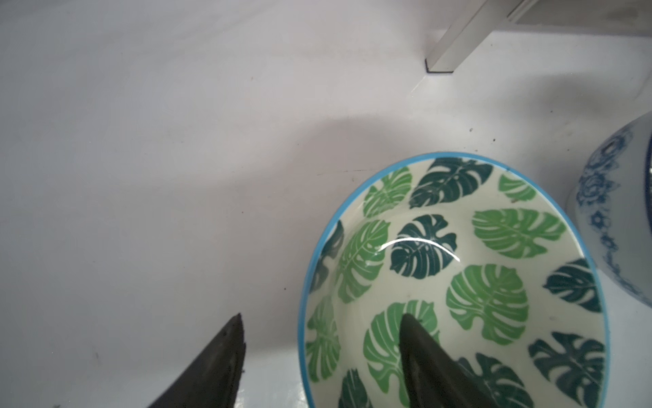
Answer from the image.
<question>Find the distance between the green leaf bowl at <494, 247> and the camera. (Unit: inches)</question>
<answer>4.6 inches</answer>
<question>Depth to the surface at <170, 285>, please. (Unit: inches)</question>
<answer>4.8 inches</answer>
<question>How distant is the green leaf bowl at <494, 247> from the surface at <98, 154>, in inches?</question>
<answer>8.5 inches</answer>
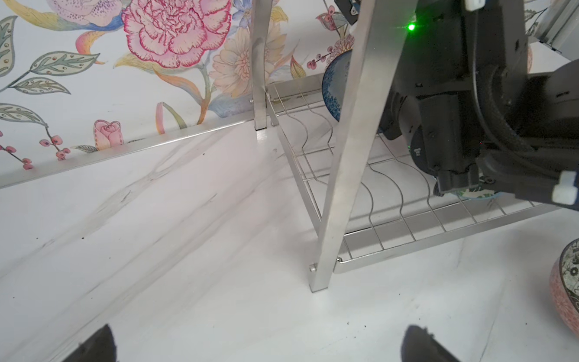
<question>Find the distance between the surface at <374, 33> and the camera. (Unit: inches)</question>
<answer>4.8 inches</answer>
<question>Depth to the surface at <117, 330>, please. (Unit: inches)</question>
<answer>12.3 inches</answer>
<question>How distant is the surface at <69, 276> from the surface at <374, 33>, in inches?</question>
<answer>16.5 inches</answer>
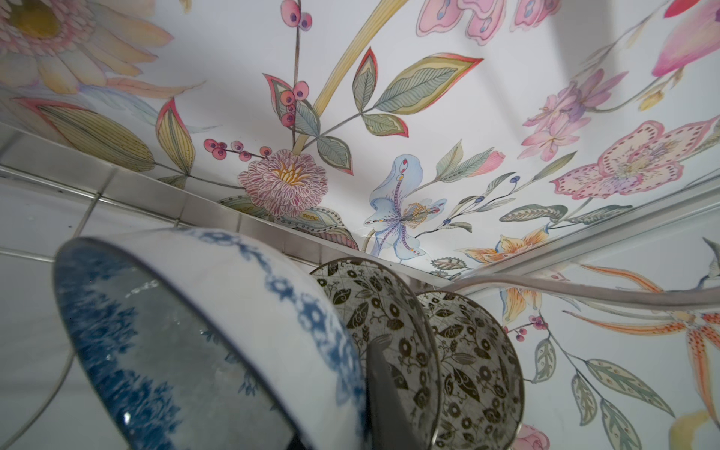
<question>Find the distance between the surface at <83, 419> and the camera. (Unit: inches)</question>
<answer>4.9 inches</answer>
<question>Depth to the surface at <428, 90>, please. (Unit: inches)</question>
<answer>8.3 inches</answer>
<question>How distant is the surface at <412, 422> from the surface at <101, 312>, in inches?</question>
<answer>6.2 inches</answer>
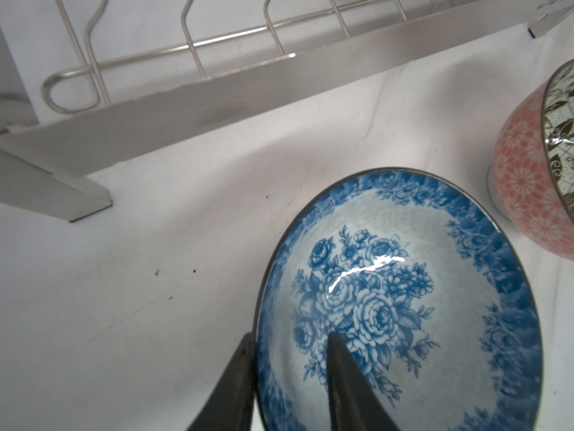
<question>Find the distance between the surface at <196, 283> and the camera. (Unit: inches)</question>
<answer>5.1 inches</answer>
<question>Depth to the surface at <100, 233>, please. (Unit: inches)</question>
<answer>4.9 inches</answer>
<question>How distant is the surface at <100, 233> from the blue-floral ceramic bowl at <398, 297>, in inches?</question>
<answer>6.4 inches</answer>
